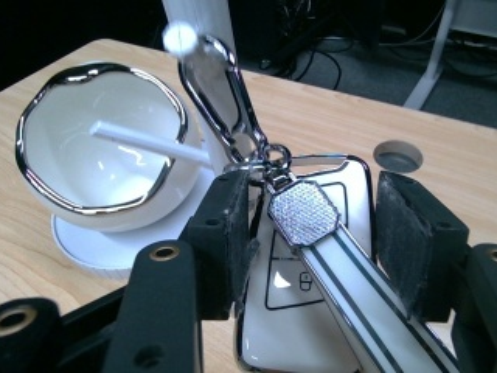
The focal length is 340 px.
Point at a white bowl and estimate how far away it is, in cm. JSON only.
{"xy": [111, 185], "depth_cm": 30.6}
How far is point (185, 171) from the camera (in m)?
0.259
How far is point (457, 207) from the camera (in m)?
0.302
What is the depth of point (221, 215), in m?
0.080
